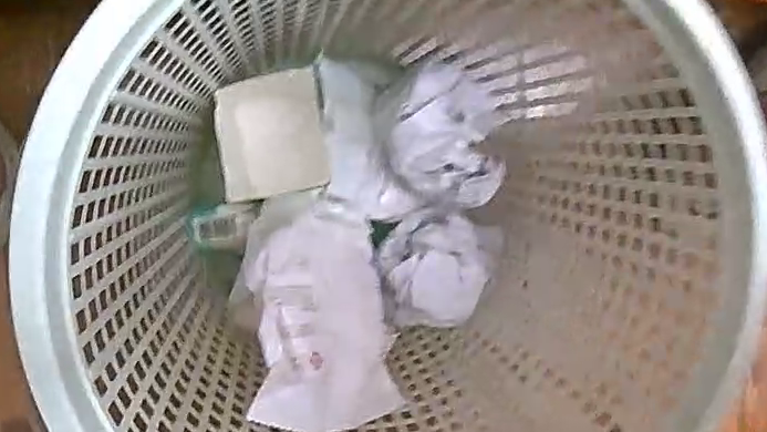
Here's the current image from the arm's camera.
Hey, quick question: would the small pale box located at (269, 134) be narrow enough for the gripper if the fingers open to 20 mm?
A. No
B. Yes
A
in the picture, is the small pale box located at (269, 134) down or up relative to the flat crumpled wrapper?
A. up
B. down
A
